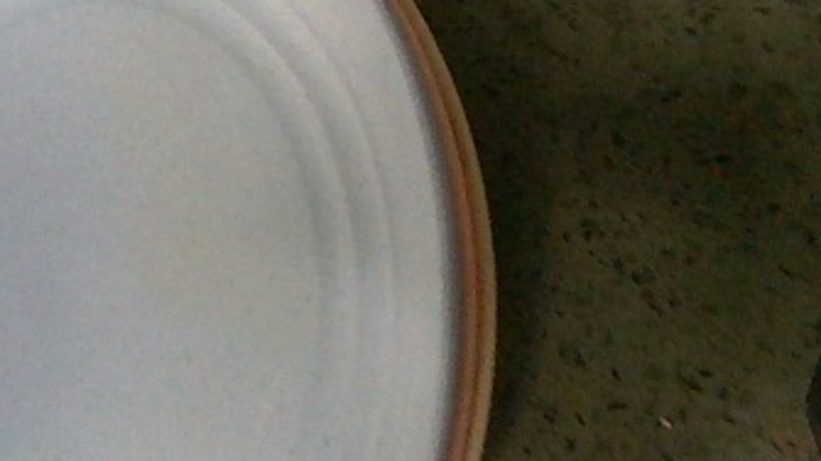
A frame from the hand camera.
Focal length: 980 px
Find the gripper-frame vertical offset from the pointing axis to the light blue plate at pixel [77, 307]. The up/down offset of the light blue plate at pixel [77, 307] from the tool axis, in the tool frame, is 2.9 in down.
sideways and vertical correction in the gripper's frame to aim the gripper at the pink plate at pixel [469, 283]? The alignment correction needed for the pink plate at pixel [469, 283] in the gripper's frame is 0.7 in to the right and 1.3 in down.
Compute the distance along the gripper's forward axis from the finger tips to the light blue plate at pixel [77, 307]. About 3.9 in.
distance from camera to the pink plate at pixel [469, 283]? About 6.5 in from the camera.
